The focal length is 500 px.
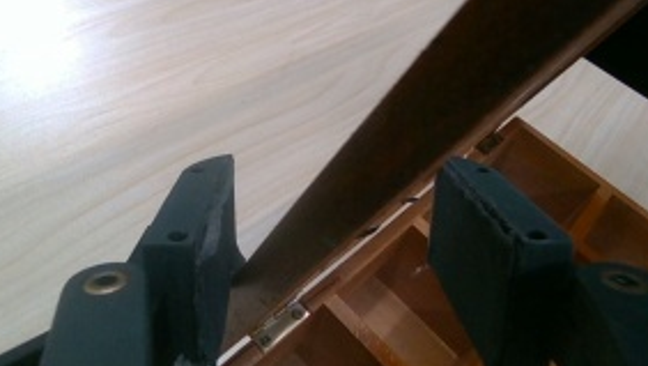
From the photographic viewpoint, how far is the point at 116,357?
53mm

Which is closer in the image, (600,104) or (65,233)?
(65,233)

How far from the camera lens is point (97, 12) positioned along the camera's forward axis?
0.342 m

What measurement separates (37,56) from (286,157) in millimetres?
170

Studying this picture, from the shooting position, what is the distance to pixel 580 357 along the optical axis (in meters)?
0.069

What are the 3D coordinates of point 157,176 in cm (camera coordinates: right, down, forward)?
(-9.3, -0.4, 27.1)

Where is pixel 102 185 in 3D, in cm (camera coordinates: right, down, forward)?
(-11.8, 0.1, 25.6)

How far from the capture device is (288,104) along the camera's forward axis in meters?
0.343

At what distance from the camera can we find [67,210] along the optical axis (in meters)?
0.241

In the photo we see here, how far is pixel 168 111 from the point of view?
11.95 inches

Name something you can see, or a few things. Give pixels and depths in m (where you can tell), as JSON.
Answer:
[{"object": "rail", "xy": [492, 61], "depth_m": 0.048}, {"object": "hinge", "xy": [283, 316]}]

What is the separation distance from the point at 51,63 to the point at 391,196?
304 mm

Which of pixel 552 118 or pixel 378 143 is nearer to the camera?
pixel 378 143

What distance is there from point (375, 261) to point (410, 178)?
6.62 inches

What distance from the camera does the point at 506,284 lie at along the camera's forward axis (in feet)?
0.242

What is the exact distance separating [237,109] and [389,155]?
276 mm

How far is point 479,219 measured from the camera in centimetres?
8.3

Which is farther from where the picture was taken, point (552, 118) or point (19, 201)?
point (552, 118)
